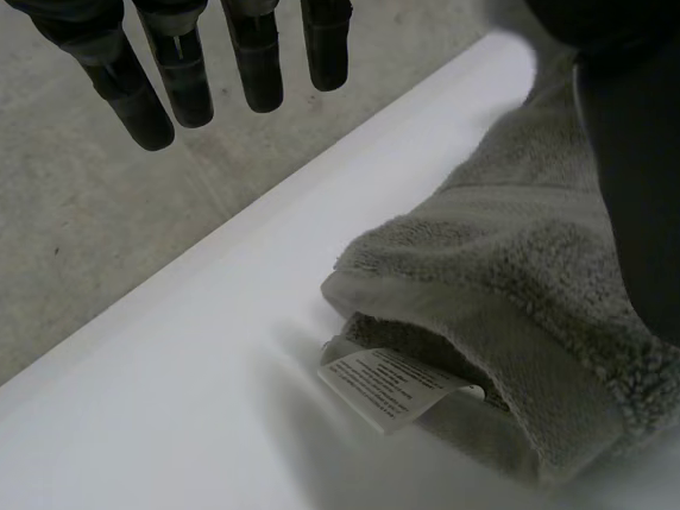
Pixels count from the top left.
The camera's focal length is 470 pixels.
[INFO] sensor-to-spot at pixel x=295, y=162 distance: 72.2 centimeters.
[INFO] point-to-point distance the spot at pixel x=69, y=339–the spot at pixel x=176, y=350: 30.1 centimeters.
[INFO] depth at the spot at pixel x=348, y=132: 75.2 centimeters.
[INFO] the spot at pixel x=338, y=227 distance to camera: 44.8 centimeters.
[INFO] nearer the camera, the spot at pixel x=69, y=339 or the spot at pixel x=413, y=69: The spot at pixel x=69, y=339.
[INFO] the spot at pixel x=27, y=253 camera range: 58.8 centimeters.
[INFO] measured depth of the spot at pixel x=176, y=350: 37.0 centimeters.
